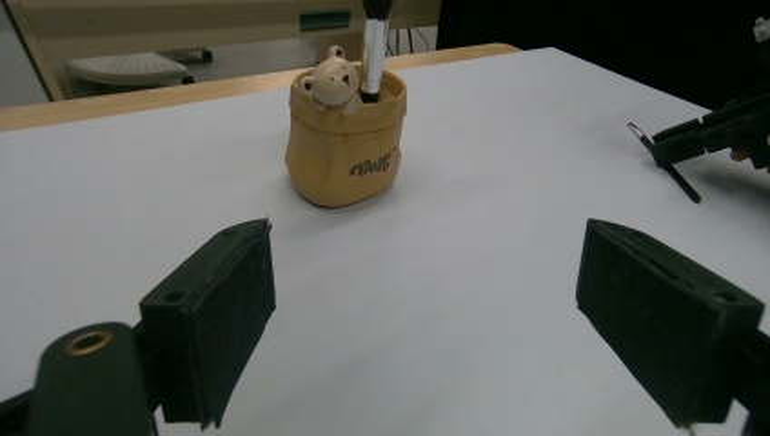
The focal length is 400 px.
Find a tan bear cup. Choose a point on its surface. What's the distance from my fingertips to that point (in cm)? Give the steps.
Where the fingertips would meet: pixel (419, 243), depth ≈ 11.4 cm
Tan bear cup: pixel (344, 149), depth ≈ 25.4 cm
Forward = object depth − fingertip depth = 25.4 − 11.4 = 14.0 cm
Right of the fingertips ≈ -3.6 cm
Down from the fingertips ≈ -5.1 cm
Distance = √(forward² + right² + down²) = √(14.0² + (-3.6)² + (-5.1)²) = 15.3 cm
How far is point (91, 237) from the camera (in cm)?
24.1
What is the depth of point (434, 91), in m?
0.470
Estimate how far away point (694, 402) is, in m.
0.070
